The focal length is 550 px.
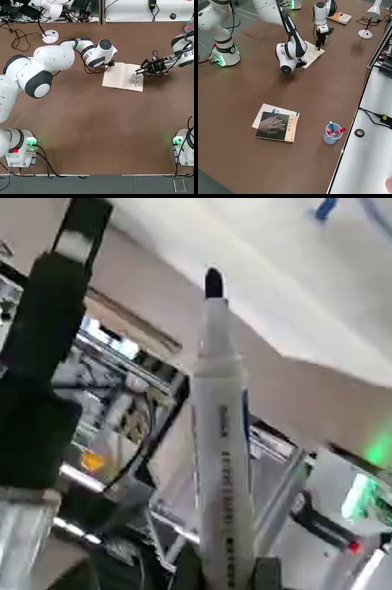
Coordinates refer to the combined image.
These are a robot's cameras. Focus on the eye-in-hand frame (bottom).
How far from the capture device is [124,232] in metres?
0.362

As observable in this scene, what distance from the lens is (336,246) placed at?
169 mm

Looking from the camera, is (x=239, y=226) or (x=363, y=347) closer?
(x=239, y=226)

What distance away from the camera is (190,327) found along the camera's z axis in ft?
2.021

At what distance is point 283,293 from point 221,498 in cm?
13.5

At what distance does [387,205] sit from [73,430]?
0.841 ft

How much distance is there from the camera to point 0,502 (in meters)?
0.310

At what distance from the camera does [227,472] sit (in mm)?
135

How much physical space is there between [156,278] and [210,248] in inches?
8.31

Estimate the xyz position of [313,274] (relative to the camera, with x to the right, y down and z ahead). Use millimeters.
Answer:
(45, -45, 201)

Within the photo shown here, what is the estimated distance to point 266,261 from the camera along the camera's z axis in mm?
221

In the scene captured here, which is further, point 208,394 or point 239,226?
point 239,226

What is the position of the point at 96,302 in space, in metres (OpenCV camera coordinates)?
(-0.150, -0.140, 0.854)

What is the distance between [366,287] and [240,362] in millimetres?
73

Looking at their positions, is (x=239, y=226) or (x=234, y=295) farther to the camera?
(x=234, y=295)

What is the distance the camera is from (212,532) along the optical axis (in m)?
0.138

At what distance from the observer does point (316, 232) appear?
0.167m
